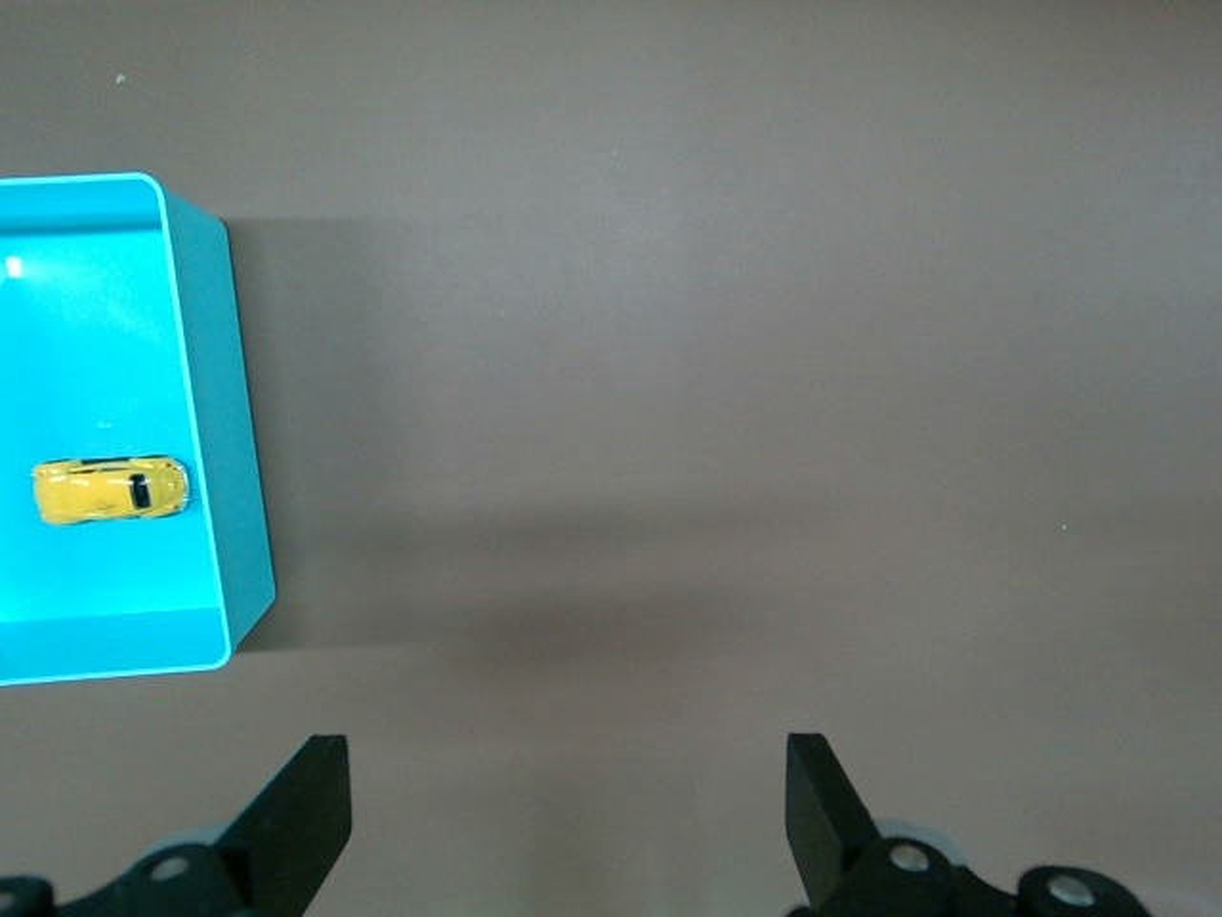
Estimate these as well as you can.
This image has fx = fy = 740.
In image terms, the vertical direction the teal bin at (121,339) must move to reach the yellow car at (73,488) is down.
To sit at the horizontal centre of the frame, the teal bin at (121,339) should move right.
